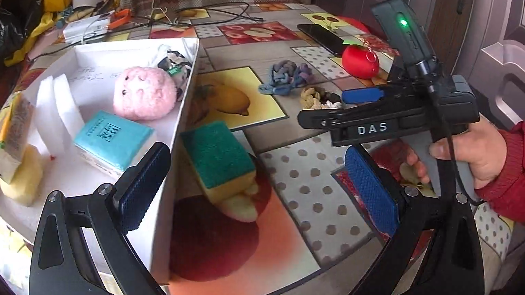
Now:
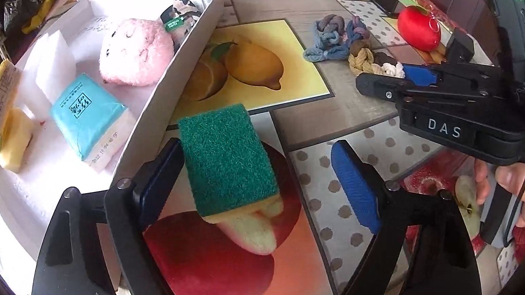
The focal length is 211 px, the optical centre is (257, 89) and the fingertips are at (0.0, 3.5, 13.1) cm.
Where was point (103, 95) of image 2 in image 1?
[129, 123]
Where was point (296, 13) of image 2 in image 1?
[258, 61]
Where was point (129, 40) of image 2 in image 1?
[143, 82]
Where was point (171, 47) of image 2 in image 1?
[175, 88]
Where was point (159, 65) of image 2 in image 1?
[171, 100]
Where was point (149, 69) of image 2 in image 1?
[164, 104]
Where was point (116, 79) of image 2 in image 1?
[133, 114]
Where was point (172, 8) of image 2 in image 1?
[167, 59]
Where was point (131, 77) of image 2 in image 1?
[147, 111]
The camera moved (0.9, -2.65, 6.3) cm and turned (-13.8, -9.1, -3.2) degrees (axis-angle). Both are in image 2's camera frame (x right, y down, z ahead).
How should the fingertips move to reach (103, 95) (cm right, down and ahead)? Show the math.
Same point in image 1: (129, 123)
Lens distortion: too large to triangulate
Depth ≈ 11.6 cm
Right of the camera ≈ -10.5 cm
Down from the camera ≈ 0.4 cm
Offset = (right, down, depth) - fingertips = (-10.5, 0.4, 11.6) - (0.0, 3.5, 13.1) = (-10.5, -3.1, -1.5) cm
Between the fingers? no
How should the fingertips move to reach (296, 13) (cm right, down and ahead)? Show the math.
Same point in image 1: (258, 61)
Lens distortion: small
With the camera's turn undone = (258, 61) rotated by (13.8, 9.1, 3.2) degrees = (296, 7)
Disparity in y = 7 - 13 = -6 px, too small to triangulate
Depth ≈ 24.9 cm
Right of the camera ≈ 4.9 cm
Down from the camera ≈ -9.4 cm
Offset = (right, down, depth) - fingertips = (4.9, -9.4, 24.9) - (0.0, 3.5, 13.1) = (4.9, -12.9, 11.8) cm
Between the fingers? no
